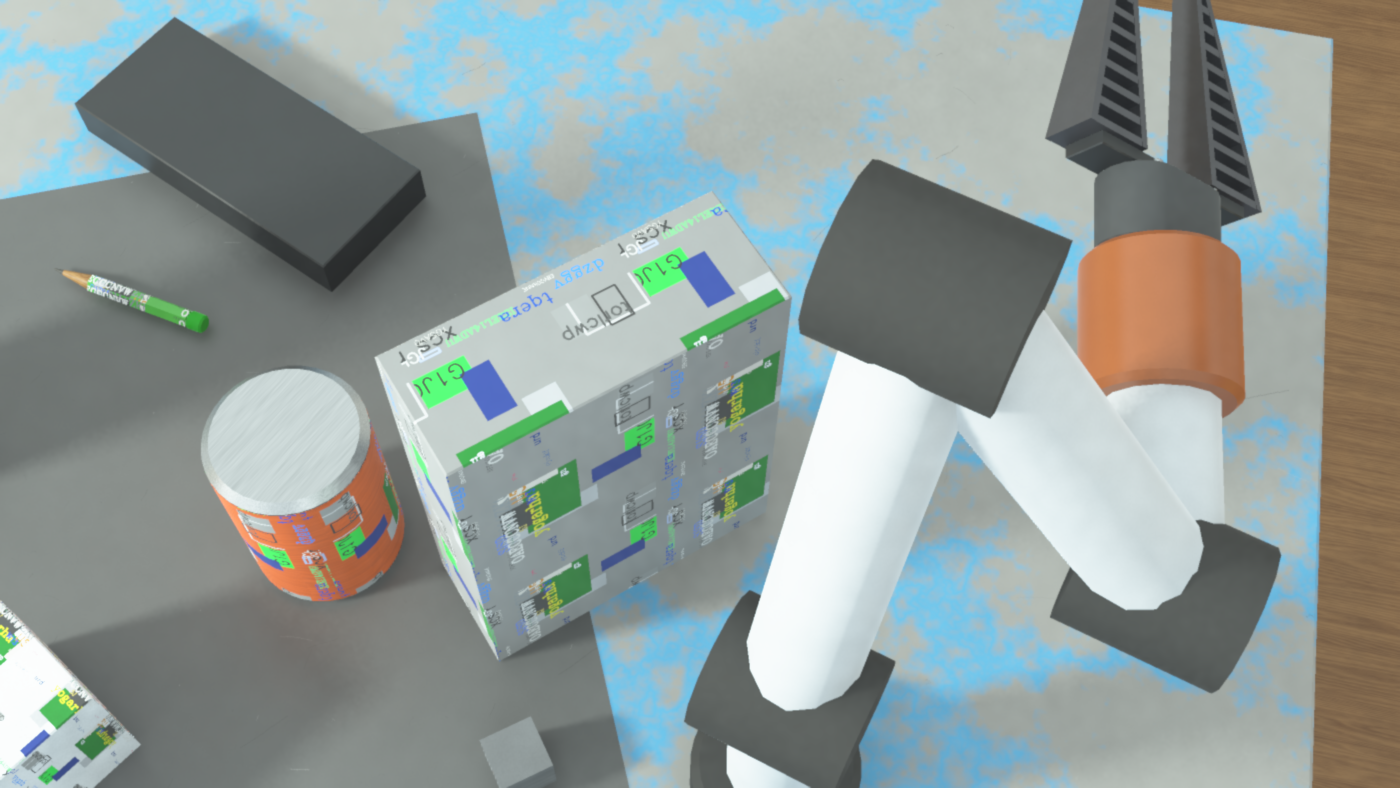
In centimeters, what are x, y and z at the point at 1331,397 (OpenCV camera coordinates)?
(65.2, 0.4, 165.6)

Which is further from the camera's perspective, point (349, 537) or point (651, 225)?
point (349, 537)

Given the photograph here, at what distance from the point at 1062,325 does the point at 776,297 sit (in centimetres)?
28.8

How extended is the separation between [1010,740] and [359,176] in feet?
1.478

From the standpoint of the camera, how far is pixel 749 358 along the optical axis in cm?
65.3

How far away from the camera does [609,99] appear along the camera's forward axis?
0.934m

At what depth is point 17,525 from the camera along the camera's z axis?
80.0 cm

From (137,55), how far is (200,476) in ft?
0.859

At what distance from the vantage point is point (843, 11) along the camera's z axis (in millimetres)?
968

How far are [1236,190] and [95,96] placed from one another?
61.1cm

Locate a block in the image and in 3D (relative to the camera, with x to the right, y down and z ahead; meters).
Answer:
(518, 757), at (-0.082, 0.164, 0.722)

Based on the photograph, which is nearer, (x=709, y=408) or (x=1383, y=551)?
(x=709, y=408)

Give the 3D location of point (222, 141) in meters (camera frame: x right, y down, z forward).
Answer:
(-0.263, -0.139, 0.883)

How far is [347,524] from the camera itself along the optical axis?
2.363ft

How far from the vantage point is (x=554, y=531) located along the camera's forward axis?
0.683 metres

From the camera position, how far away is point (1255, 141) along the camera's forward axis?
0.926 m

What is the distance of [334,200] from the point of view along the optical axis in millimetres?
865

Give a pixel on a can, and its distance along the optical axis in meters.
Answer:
(304, 481), 0.692 meters

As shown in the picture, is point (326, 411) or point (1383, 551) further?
point (1383, 551)
